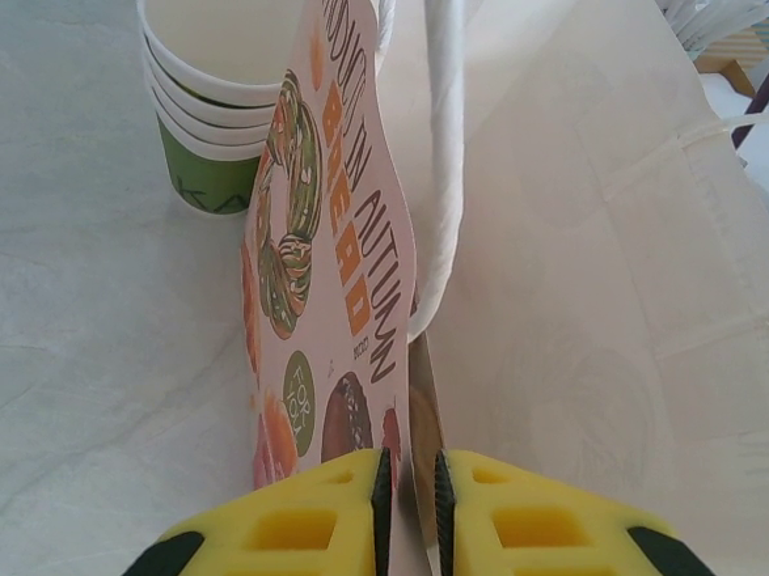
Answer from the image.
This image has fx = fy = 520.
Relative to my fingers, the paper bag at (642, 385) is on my right.
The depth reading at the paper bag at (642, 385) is two hundred thirteen millimetres.
